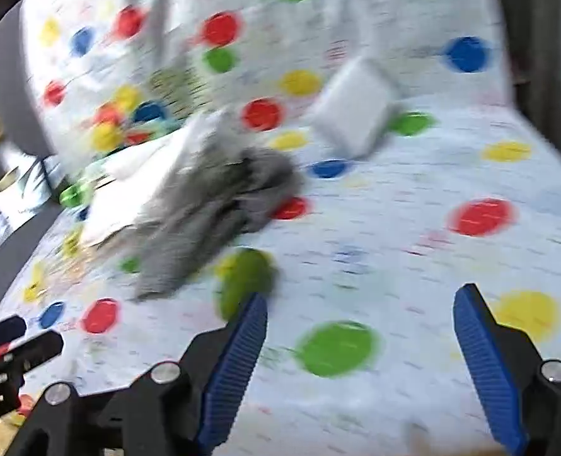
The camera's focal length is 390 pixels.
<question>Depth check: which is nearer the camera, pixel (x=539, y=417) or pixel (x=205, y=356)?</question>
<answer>Pixel (x=539, y=417)</answer>
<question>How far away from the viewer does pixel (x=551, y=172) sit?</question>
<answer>About 0.278 m</answer>
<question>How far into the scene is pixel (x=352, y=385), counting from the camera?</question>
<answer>About 0.222 m</answer>
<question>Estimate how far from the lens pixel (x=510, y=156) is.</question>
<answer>About 0.319 m</answer>
